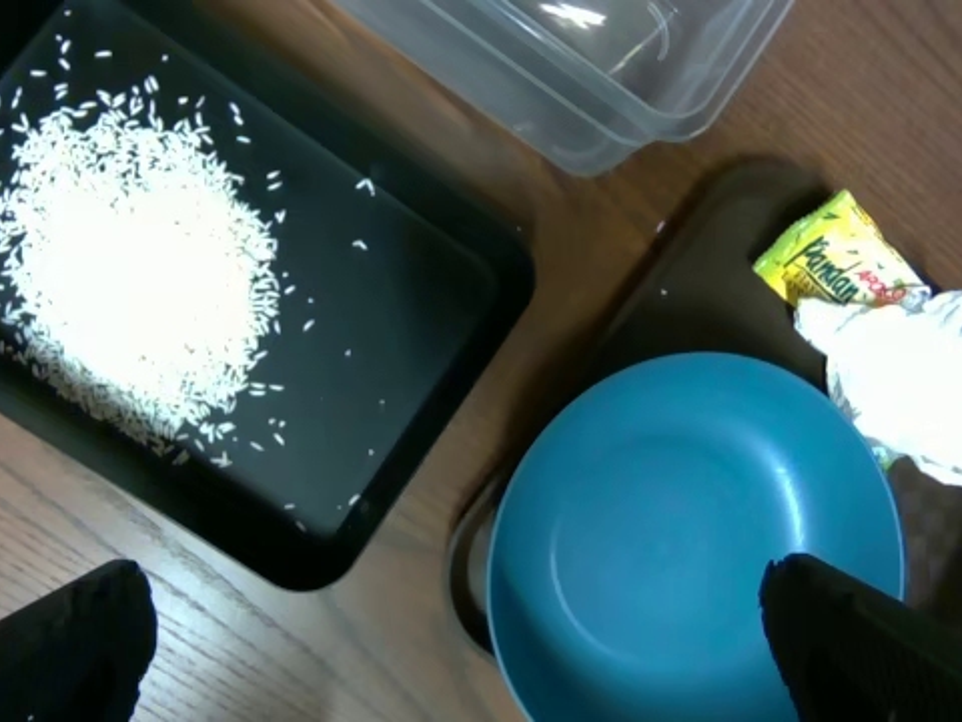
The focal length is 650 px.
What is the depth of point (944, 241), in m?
0.37
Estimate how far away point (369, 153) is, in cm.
32.0
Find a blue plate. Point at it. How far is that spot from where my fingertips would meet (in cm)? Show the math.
Where the fingertips would meet: at (447, 593), depth ≈ 9.5 cm
Blue plate: at (700, 472), depth ≈ 34.0 cm
Ahead = object depth - fingertip depth = 34.0 - 9.5 = 24.5 cm
Right of the fingertips ≈ 13.0 cm
Down from the fingertips ≈ 2.4 cm
Straight-line distance = √(ahead² + right² + down²) = √(24.5² + 13.0² + 2.4²) = 27.8 cm
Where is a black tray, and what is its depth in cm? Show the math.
Position in the image: (415, 301)
Edge pixels: (37, 435), (277, 60)
Apparent size = √((277 - 37)² + (435 - 60)²) = 445 px
Physical size ≈ 20.8 cm
Depth = focal length × physical size / apparent size = 650 × 20.8 / 445 = 30.4 cm
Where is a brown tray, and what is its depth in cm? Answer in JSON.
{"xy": [700, 307], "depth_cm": 34.6}
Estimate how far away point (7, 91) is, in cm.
30.0
